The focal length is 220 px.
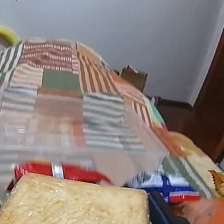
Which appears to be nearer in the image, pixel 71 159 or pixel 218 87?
pixel 71 159

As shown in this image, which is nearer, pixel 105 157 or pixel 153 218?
pixel 153 218

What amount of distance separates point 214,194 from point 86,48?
747 mm

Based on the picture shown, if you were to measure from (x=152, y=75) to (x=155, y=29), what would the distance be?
18.48 inches

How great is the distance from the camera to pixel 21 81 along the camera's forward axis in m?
0.538

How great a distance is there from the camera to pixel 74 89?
592 mm

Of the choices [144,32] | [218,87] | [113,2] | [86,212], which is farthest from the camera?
[218,87]

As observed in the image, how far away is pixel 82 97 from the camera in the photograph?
56.5cm

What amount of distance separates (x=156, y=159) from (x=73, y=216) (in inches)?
9.25

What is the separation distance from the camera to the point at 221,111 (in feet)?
6.682

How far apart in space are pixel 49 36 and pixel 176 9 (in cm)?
117.3

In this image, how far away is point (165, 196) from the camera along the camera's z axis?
22.6 cm

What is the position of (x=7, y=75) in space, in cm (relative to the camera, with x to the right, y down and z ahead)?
(-27.3, -10.4, 53.4)

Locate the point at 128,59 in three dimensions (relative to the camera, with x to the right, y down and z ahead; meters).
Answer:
(0.154, -0.470, 1.928)

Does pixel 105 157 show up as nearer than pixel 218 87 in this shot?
Yes

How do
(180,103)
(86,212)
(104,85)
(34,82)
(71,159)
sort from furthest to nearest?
(180,103), (104,85), (34,82), (71,159), (86,212)

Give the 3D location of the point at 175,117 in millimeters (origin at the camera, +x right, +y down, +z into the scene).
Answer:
(671, 49, 2240)

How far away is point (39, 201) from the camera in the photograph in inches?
3.66

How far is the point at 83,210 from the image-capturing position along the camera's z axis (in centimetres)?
9.2

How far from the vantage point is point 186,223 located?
0.082m

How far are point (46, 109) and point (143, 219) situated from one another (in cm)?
42.3

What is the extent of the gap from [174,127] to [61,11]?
140.1 cm

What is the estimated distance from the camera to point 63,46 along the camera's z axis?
761 mm
